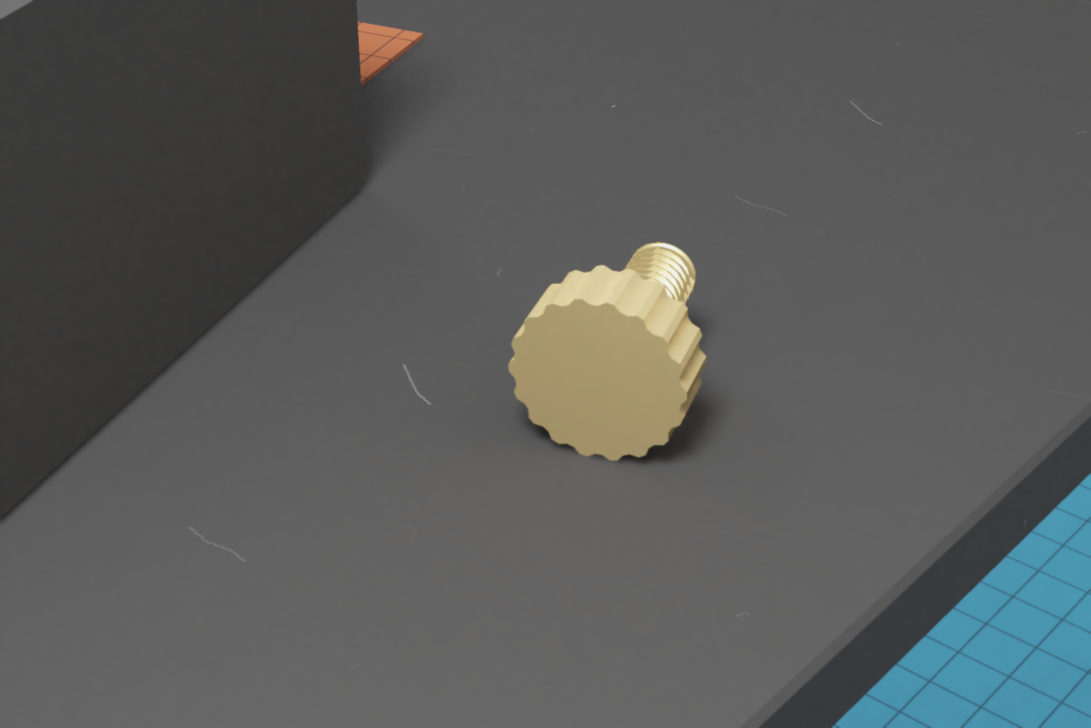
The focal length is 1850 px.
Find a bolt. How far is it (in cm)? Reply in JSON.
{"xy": [612, 355], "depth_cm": 46.6}
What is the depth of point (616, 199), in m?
0.608
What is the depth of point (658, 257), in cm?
50.8
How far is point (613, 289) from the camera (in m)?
0.464
